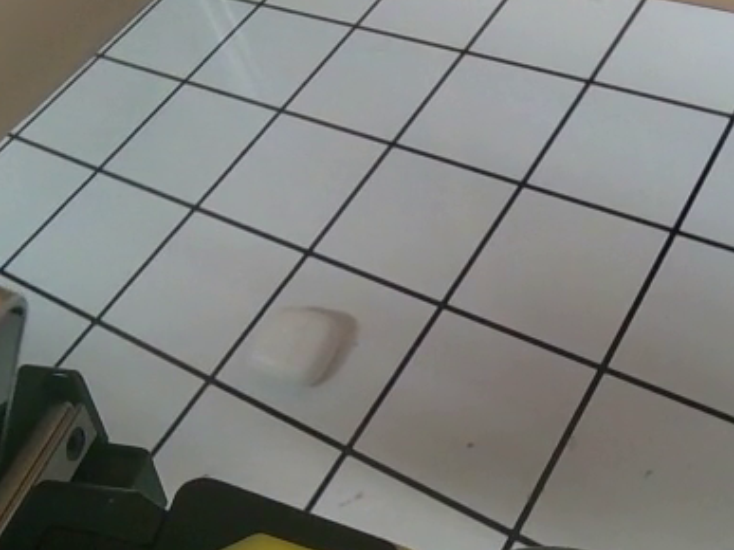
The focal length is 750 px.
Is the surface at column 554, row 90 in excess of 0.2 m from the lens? Yes.
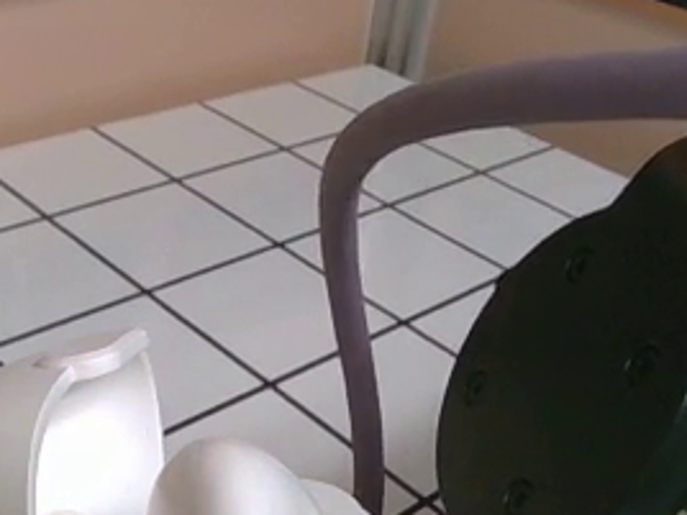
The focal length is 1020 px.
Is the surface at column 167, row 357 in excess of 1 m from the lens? No.
